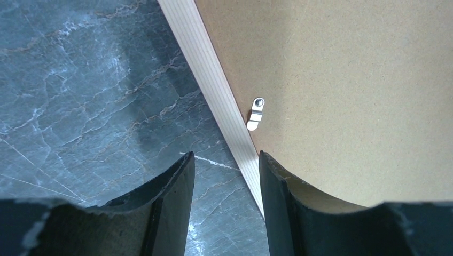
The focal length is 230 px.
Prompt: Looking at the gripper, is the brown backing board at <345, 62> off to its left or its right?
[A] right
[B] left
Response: [A]

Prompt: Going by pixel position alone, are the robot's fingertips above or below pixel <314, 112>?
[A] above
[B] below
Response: [B]

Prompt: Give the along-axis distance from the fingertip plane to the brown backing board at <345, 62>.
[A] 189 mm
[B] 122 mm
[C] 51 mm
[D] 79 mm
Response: [C]

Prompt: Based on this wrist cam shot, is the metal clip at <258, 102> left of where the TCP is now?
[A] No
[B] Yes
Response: [A]

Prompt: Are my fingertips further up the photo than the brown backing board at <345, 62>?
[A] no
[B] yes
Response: [A]

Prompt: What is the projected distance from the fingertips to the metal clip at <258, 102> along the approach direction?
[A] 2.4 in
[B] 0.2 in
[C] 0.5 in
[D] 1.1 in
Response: [D]

